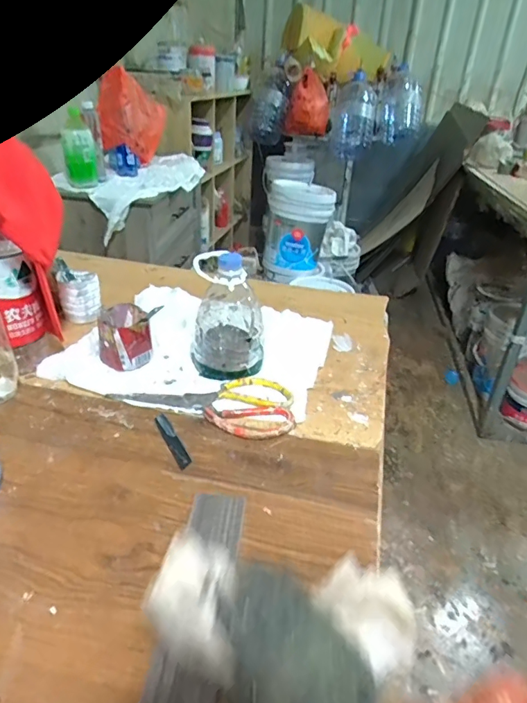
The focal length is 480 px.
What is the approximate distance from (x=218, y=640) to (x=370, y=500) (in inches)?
9.19

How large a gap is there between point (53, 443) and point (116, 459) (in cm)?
8.4

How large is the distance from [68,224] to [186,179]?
17.62 inches

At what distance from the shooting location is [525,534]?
1.611 m

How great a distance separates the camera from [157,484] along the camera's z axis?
50.6 cm

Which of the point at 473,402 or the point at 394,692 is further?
the point at 473,402

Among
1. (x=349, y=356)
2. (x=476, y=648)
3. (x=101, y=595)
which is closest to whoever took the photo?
(x=101, y=595)

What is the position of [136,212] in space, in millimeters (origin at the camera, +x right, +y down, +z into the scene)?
(-393, -429, 1476)

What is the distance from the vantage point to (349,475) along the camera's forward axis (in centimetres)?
54.0

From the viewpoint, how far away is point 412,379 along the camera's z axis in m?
2.405

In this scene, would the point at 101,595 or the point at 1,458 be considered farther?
the point at 1,458

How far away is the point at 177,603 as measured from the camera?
332 mm

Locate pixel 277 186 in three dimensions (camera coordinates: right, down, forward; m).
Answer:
(0.060, -0.728, 2.113)

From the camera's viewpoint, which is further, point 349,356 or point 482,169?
point 482,169

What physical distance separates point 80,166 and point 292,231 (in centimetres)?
100.5

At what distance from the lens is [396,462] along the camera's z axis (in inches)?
74.33

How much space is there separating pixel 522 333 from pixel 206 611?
174.7 cm

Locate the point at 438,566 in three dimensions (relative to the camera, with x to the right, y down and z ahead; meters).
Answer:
(0.537, 0.661, 1.468)

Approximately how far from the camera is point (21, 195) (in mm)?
546

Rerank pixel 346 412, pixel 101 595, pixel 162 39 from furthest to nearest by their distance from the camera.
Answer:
1. pixel 162 39
2. pixel 346 412
3. pixel 101 595

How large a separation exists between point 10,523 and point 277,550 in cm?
25.5

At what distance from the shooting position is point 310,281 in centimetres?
226.6

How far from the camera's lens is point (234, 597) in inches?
14.21
